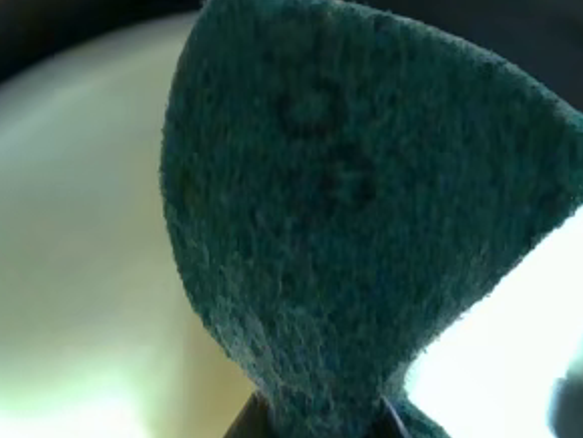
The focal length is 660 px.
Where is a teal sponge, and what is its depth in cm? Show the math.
Pixel: (376, 163)
Edges: (200, 316), (463, 43)
Size in pixels = √((463 - 200)² + (316 - 43)²) = 379 px
Real size ≈ 4.6 cm
Depth = focal length · real size / size in pixels = 660 · 4.6 / 379 = 8.0 cm
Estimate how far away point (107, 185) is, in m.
0.129
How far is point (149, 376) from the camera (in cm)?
13.5
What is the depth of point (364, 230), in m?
0.074
